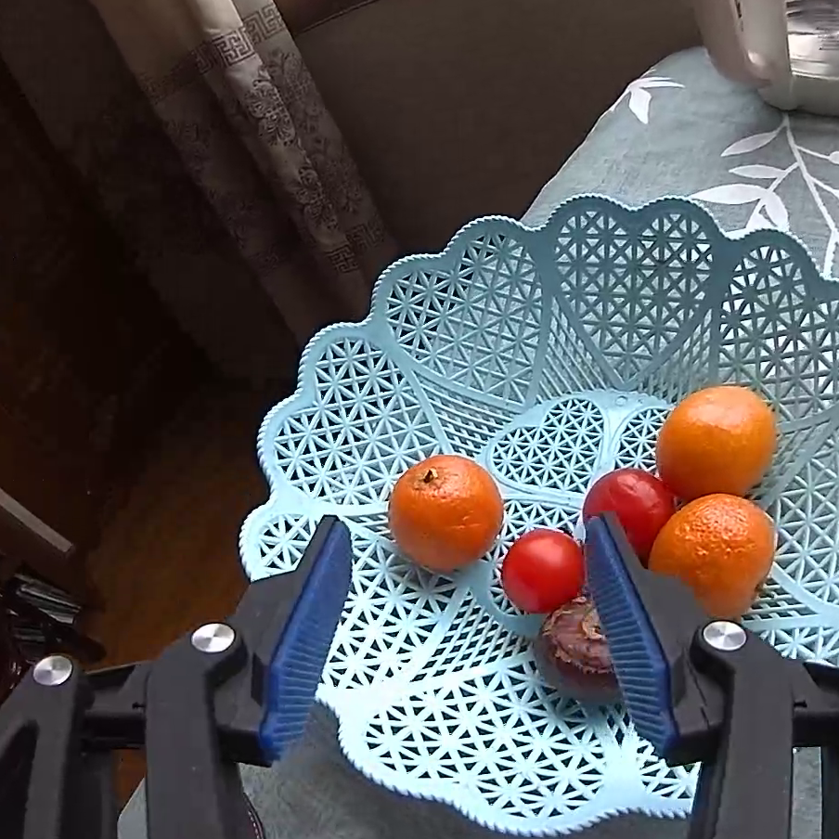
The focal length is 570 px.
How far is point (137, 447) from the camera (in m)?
1.562
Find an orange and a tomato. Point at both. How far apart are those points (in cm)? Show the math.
Orange: at (445, 511), depth ≈ 18.0 cm
Tomato: at (543, 570), depth ≈ 16.0 cm
Difference across the image ≈ 3.2 cm
Depth difference = 18.0 − 16.0 = 2.0 cm
Straight-line distance = √(difference across the image² + depth difference²) = √(3.2² + 2.0²) = 3.8 cm
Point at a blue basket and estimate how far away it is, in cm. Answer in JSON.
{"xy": [543, 352], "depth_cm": 23.9}
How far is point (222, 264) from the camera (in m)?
1.256
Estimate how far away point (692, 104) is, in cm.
34.0
